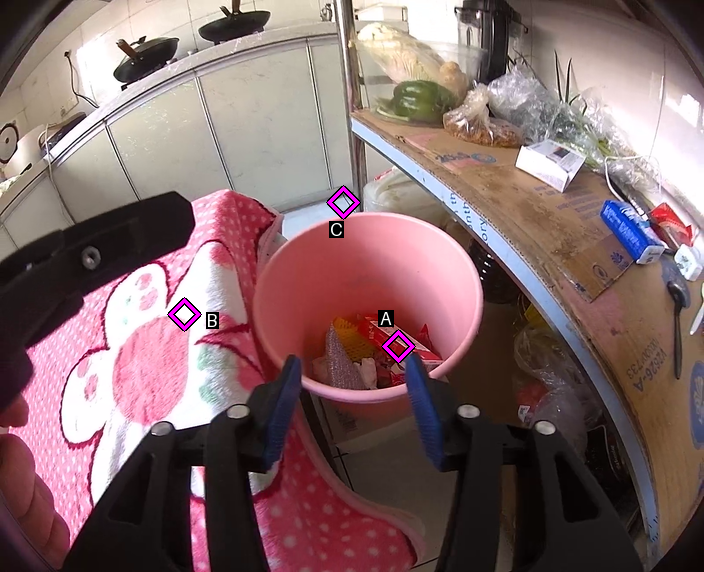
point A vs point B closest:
point B
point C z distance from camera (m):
1.15
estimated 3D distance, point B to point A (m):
0.25
